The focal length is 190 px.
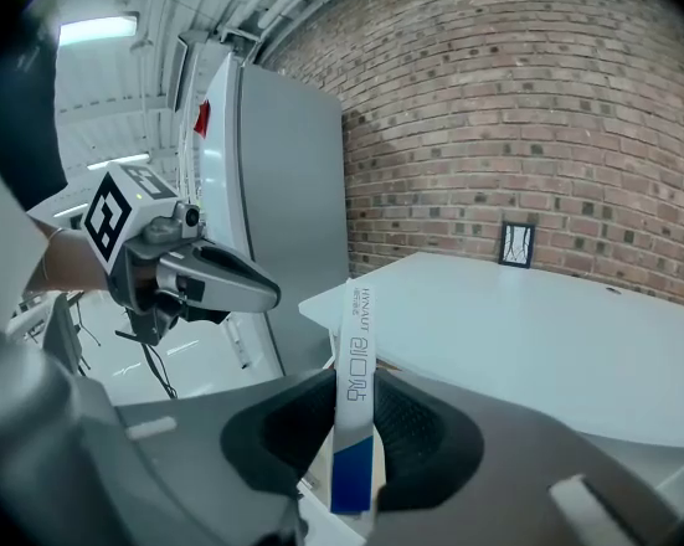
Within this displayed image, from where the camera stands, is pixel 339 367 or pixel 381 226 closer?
pixel 339 367

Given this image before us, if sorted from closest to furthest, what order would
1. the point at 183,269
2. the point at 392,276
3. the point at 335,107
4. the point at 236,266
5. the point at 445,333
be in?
the point at 183,269
the point at 236,266
the point at 445,333
the point at 392,276
the point at 335,107

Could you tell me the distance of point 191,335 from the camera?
1.296 meters

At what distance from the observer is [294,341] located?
0.824 metres

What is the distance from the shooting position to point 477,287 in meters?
0.397

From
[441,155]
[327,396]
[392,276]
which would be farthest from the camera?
[441,155]

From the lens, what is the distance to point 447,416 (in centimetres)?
5.0

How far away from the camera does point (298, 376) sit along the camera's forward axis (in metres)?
0.088

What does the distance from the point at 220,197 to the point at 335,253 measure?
55.6cm

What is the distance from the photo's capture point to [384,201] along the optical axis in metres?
0.837

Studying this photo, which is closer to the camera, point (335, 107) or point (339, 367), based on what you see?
point (339, 367)

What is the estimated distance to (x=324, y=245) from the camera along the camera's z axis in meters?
0.869

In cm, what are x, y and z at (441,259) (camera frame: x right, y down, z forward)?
(36.8, -5.1, 64.3)

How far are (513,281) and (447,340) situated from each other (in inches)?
14.50

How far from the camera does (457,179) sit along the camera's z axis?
0.590 metres

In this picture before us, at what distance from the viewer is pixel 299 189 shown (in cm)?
71.8

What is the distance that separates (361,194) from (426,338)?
829 mm

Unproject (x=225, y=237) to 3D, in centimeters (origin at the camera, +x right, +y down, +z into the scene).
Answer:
(-43.4, -13.3, 64.4)

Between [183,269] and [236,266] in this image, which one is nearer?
[183,269]

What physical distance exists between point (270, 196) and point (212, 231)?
370mm

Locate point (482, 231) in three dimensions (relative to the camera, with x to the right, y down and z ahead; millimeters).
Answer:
(509, -158, 577)

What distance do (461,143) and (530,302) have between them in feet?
1.953

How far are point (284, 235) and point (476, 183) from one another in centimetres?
73.6
